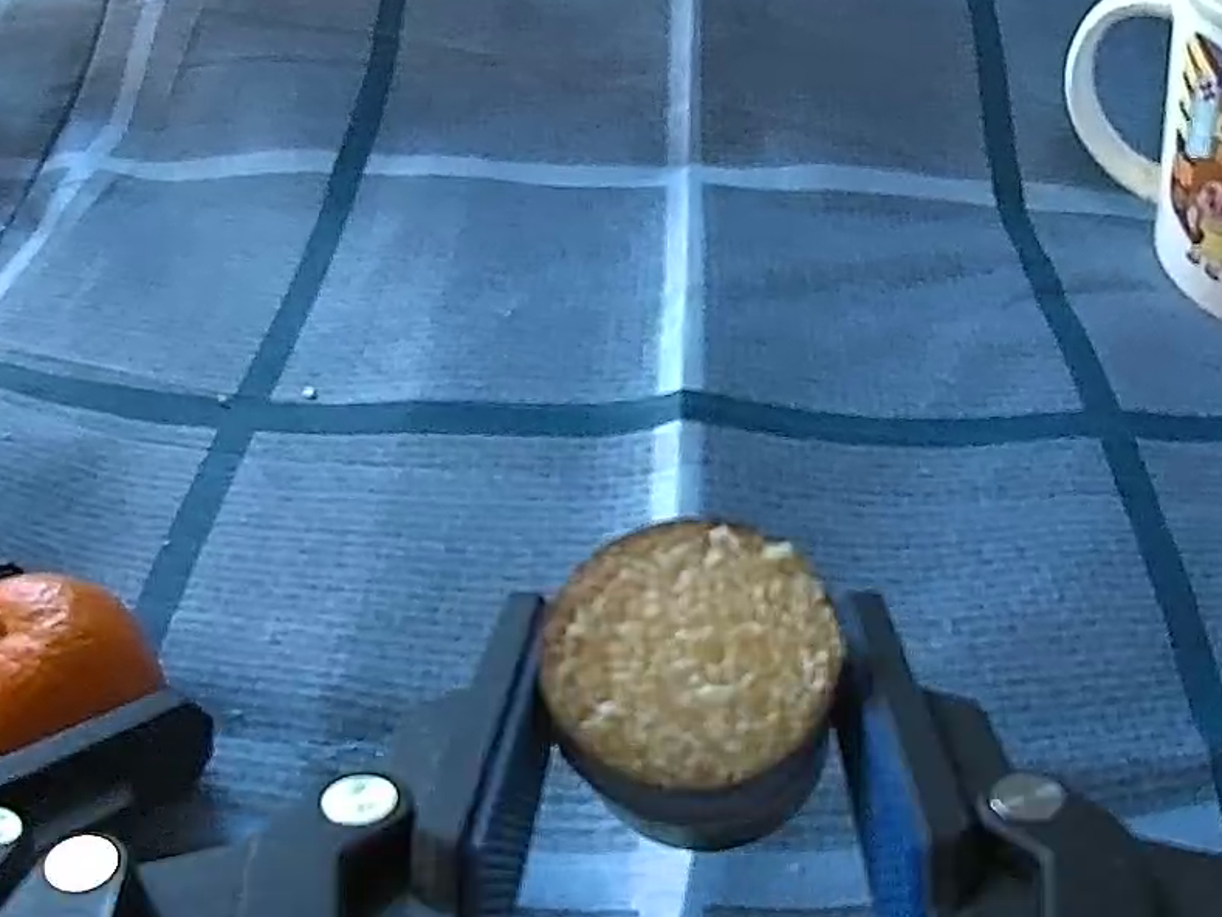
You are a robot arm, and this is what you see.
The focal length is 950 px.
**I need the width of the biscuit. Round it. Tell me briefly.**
Roughly 0.03 metres.

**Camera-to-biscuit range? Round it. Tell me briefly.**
0.10 metres, roughly.

